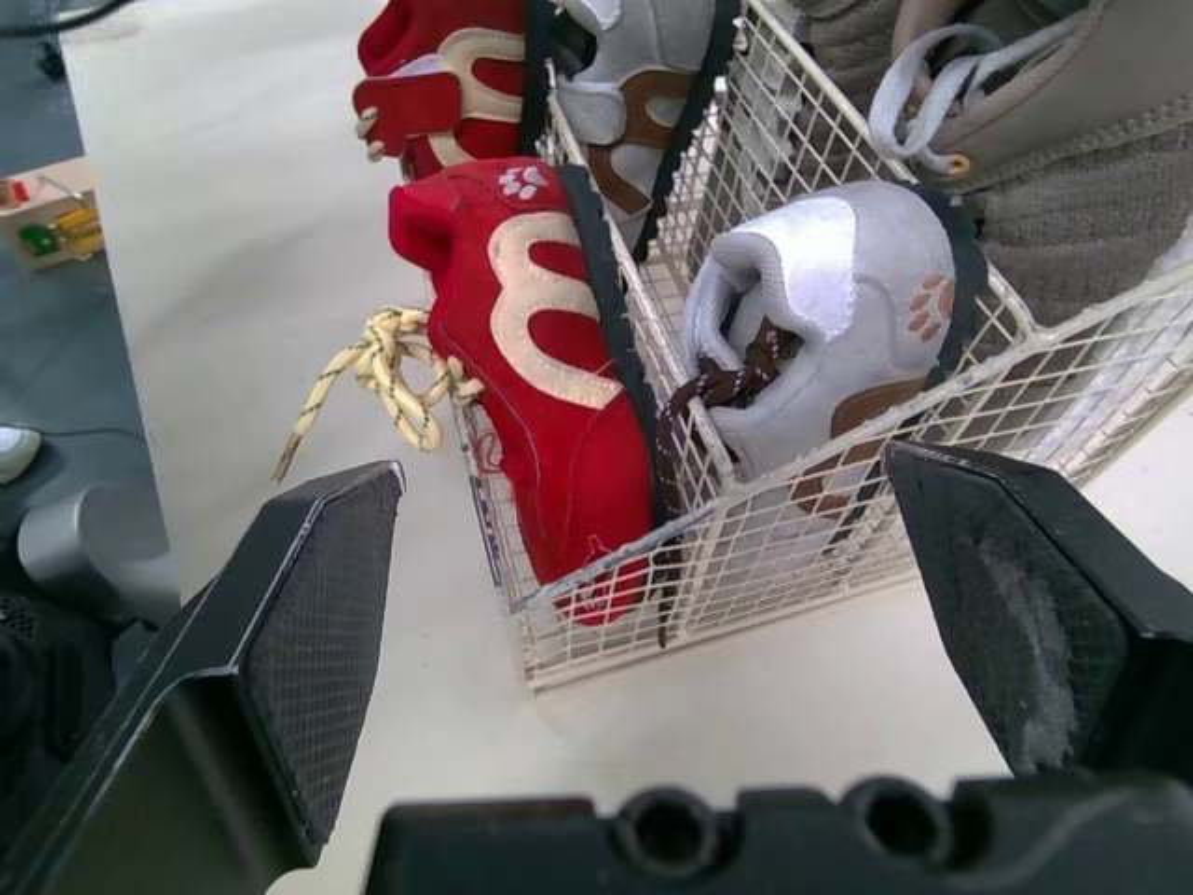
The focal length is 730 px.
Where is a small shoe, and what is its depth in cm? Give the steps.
Location: (453, 92)
Opposite edges: (355, 89), (545, 89)
Size in pixels = 545 − 355 = 190 px
Physical size ≈ 7.1 cm
Depth = focal length × physical size ÷ size in pixels = 730 × 7.1 ÷ 190 = 27.3 cm
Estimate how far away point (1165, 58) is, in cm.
13.7
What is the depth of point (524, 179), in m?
0.234
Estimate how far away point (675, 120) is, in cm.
28.6
